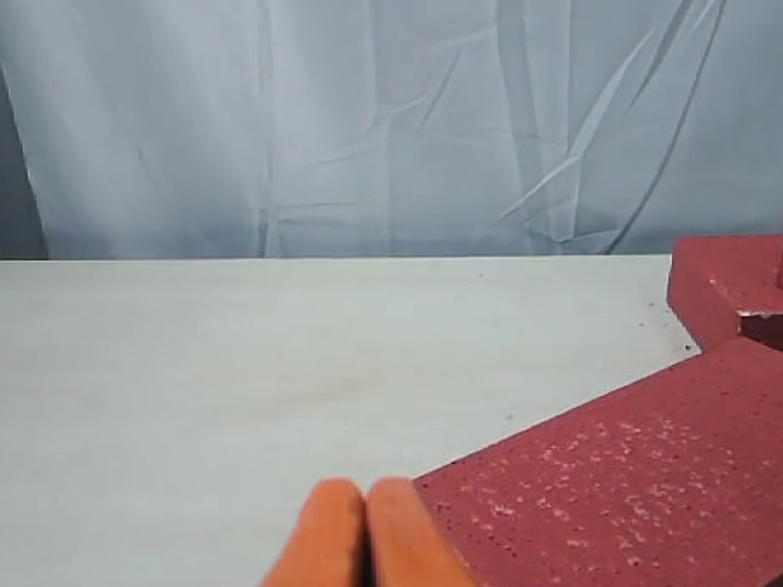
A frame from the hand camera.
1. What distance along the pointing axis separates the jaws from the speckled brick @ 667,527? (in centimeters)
18.2 cm
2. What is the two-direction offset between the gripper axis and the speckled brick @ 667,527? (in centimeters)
11.9 cm to the right, 12.0 cm down
